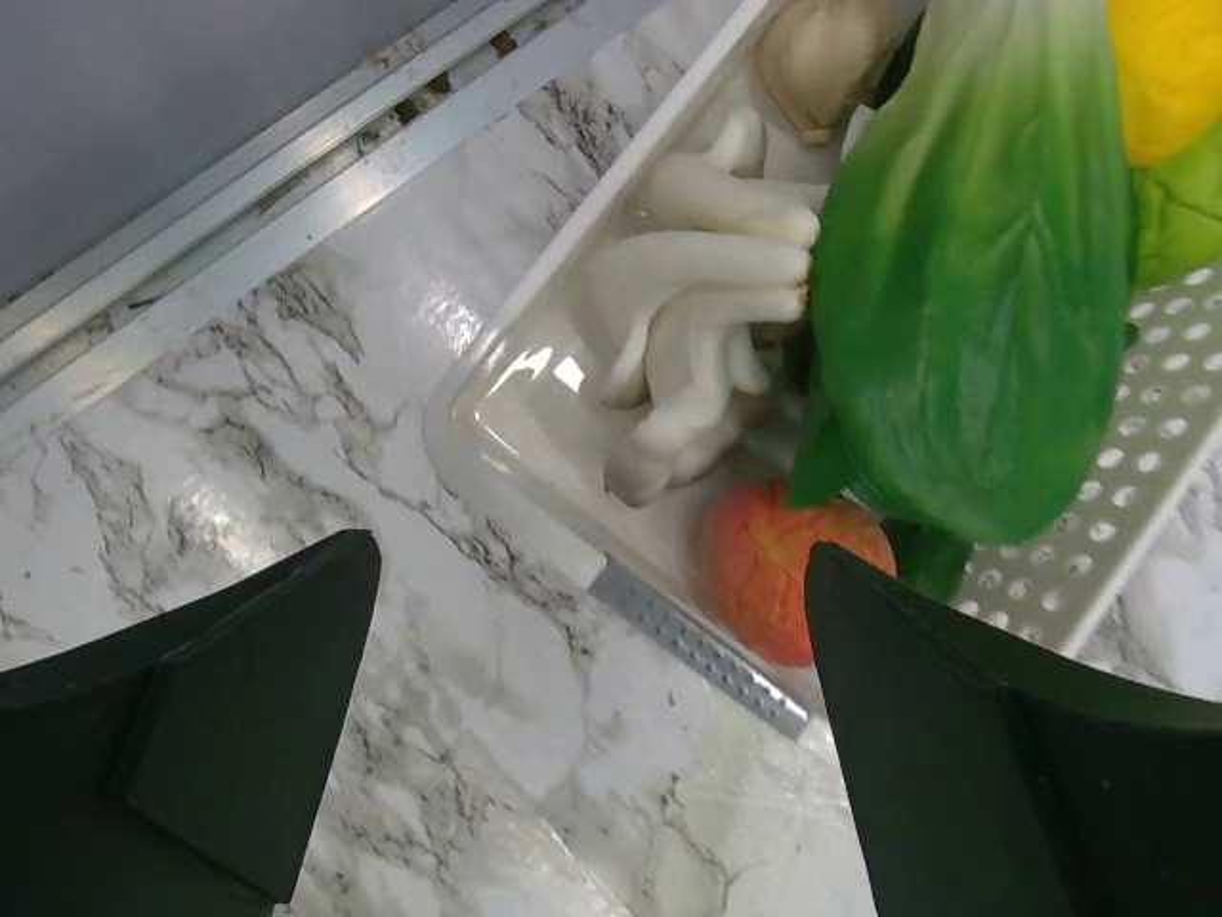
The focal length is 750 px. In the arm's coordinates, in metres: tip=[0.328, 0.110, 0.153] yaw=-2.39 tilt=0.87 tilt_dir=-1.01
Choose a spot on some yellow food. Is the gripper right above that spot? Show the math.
Yellow food: at (1169, 39)
Going straight down, the gripper lands at: (520, 507)
Offset right in the image ≈ 0.181 m
Offset up in the image ≈ 0.141 m
Image right, in the arm's axes = (cos(yaw), sin(yaw)) = (cos(-2.39), sin(-2.39)) = (-0.731, -0.683)
Image up, in the arm's axes = (-sin(yaw), cos(yaw)) = (0.683, -0.731)
Move = offset right × image right + offset up × image up = 0.181 × (-0.731, -0.683) + 0.141 × (0.683, -0.731) = (-0.036, -0.227) m
Target = tip + move = (0.328, 0.110) + (-0.036, -0.227) = (0.292, -0.117) m
Length of the move = √((-0.036)² + (-0.227)²) = 0.230 m
Lined up (within 0.02 m)? 0.230 ≥ 0.02, so no
